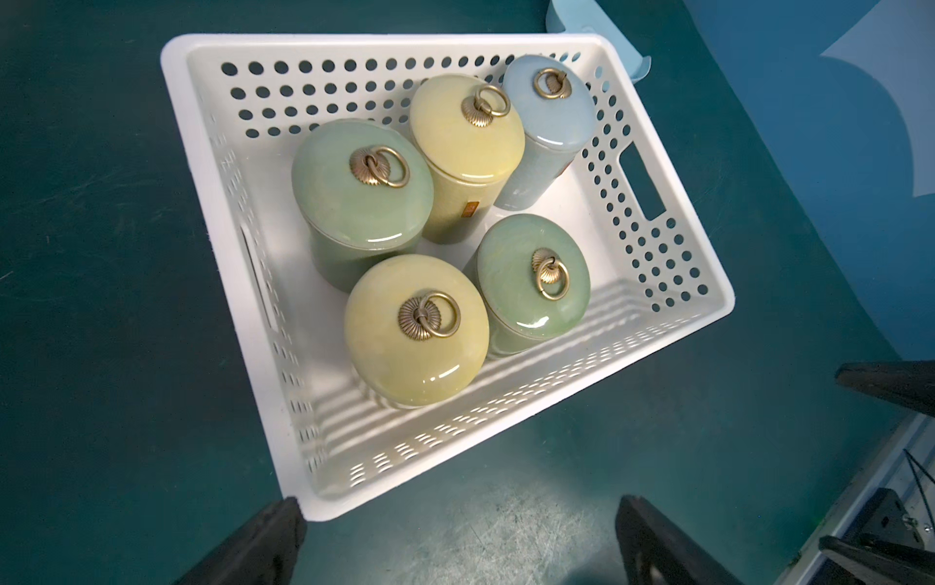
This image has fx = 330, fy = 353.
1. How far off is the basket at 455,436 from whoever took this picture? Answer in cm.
approx. 18.5 cm
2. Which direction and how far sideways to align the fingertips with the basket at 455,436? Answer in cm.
left 0.3 cm
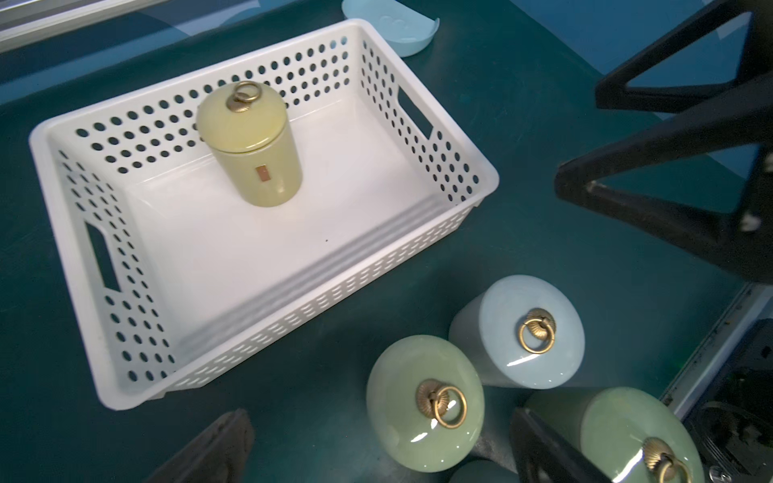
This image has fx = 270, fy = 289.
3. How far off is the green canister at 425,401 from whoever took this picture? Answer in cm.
approx. 16.9 cm
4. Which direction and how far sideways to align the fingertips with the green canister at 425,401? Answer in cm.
right 2.7 cm
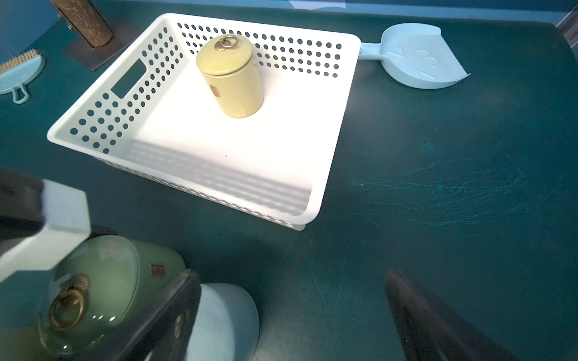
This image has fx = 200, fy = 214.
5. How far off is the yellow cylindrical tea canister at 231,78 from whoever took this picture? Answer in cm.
approx. 27.4 cm
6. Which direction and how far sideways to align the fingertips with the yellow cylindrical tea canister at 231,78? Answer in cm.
left 8.0 cm
